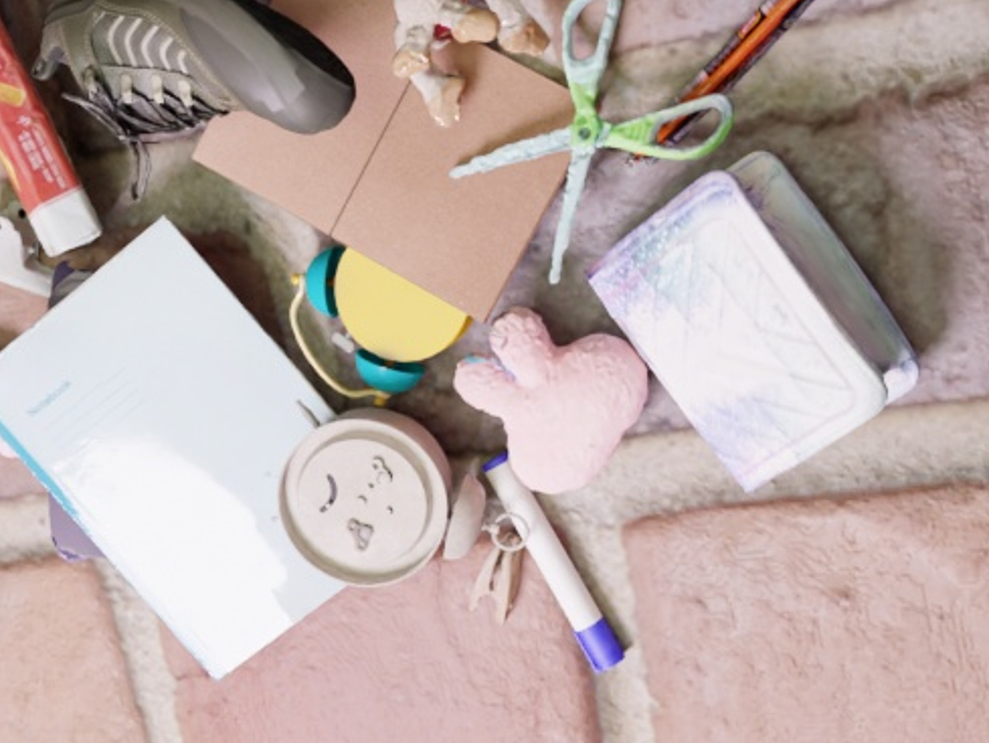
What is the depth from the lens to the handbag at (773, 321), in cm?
102.1
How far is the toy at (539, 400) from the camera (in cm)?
107.6
